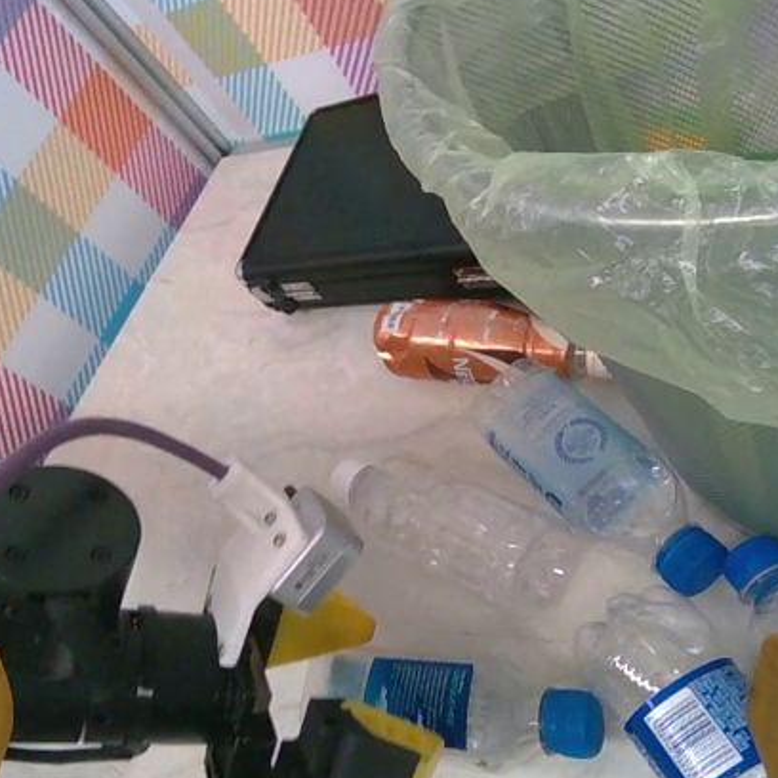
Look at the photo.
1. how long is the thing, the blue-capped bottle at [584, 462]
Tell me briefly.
I'd guess 16.3 cm.
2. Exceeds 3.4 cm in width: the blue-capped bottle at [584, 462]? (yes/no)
yes
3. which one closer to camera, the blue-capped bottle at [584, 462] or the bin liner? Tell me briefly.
I'd say the bin liner.
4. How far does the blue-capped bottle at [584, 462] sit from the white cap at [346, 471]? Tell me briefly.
Roughly 16.2 cm.
